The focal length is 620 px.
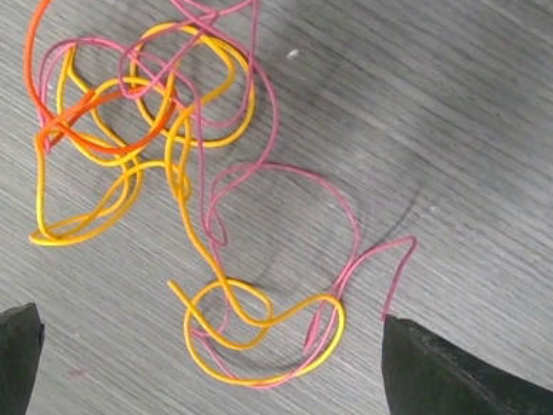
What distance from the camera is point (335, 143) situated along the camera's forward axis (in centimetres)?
20.8

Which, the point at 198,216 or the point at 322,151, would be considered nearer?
the point at 322,151

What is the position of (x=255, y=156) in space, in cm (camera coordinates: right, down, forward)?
(-0.8, -1.7, 21.7)

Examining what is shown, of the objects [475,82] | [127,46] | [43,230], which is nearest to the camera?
[475,82]

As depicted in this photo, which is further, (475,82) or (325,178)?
(325,178)

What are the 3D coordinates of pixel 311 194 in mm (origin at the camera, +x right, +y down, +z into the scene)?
(12, -4, 217)

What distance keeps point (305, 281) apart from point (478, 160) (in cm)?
7.4

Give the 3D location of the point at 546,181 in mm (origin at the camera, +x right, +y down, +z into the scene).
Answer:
(82, -7, 197)

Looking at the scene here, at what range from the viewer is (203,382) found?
10.33 inches

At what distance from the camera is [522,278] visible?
0.211 meters

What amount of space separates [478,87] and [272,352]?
0.411ft

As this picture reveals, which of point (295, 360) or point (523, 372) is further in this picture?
point (295, 360)

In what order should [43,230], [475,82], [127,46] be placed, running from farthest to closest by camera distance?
[43,230] → [127,46] → [475,82]

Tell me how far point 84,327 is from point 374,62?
167 millimetres

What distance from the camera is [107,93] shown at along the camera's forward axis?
0.221 meters

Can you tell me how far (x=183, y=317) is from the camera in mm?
251

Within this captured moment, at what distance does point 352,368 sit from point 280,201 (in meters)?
0.074

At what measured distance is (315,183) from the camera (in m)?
0.215

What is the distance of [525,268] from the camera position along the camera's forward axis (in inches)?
8.24

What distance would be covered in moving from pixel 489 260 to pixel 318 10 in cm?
9.8

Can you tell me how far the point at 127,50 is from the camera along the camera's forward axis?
204 mm

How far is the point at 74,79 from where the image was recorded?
8.64 inches

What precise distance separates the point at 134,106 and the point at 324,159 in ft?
0.230
